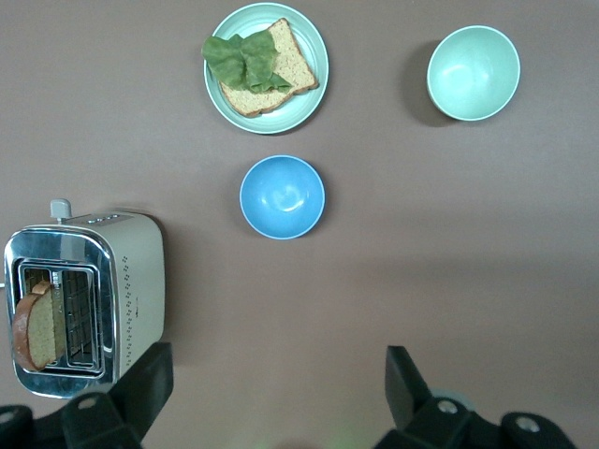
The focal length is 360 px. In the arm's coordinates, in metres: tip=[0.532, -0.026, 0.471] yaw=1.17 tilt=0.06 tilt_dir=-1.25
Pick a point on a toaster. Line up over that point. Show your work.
Toaster: at (100, 261)
Going straight down, the gripper lands at: (307, 233)
Gap right in the image ≈ -0.270 m
Gap up in the image ≈ -0.016 m
Image right, in the arm's axes = (cos(yaw), sin(yaw)) = (cos(1.17), sin(1.17)) = (0.390, 0.921)
Image up, in the arm's axes = (-sin(yaw), cos(yaw)) = (-0.921, 0.390)
Move = gap right · image right + gap up · image up = -0.270 · (0.390, 0.921) + (-0.016) · (-0.921, 0.390) = (-0.091, -0.255) m
New position = tip + move = (0.532, -0.026) + (-0.091, -0.255) = (0.441, -0.281) m
Distance to move = √((-0.091)² + (-0.255)²) = 0.271 m
Lined up to begin with (within 0.02 m)? 0.271 ≥ 0.02, so no
